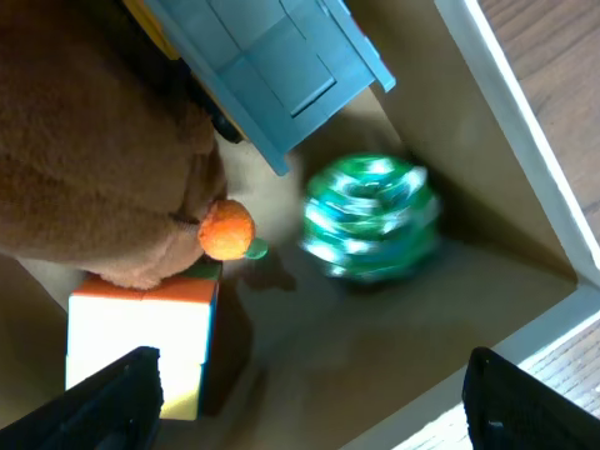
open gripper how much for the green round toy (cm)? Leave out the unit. 5.8
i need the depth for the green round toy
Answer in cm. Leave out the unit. 17.9
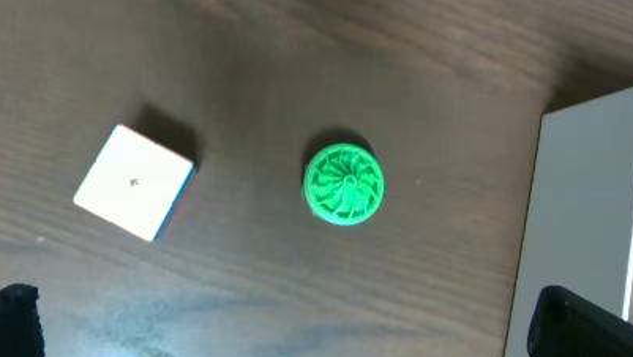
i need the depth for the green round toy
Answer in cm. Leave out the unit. 32.7
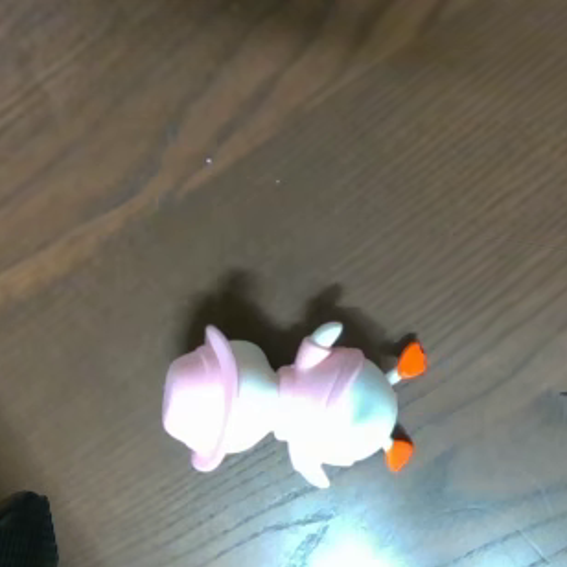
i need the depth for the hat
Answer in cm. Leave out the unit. 25.8
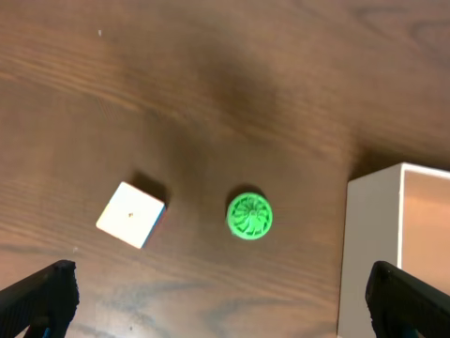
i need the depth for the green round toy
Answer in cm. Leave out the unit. 34.4
